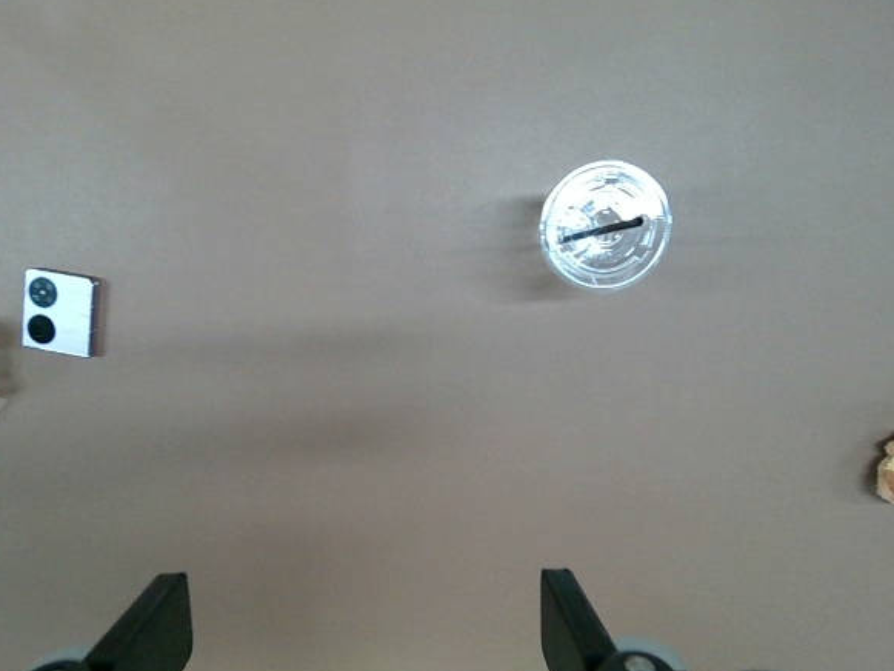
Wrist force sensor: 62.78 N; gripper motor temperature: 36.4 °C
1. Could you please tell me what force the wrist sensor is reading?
The wrist force sensor is reading 62.78 N.
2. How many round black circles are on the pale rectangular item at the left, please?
Two circles.
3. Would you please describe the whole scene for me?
The camera looks down on a plain greyish-beige surface with a few things spread across it. A clear, round plastic item with a dark stick-like piece across its top stands right of centre, and a pale rectangular device with round black lenses lies near the left edge. Two dark gripper fingers show at the bottom, and a beige, crumbly-looking object is cut off by the right edge.
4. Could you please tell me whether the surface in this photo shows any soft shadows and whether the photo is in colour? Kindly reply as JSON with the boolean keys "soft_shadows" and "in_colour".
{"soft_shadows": true, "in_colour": true}
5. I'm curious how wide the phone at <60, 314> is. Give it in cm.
8.2 centimetres.
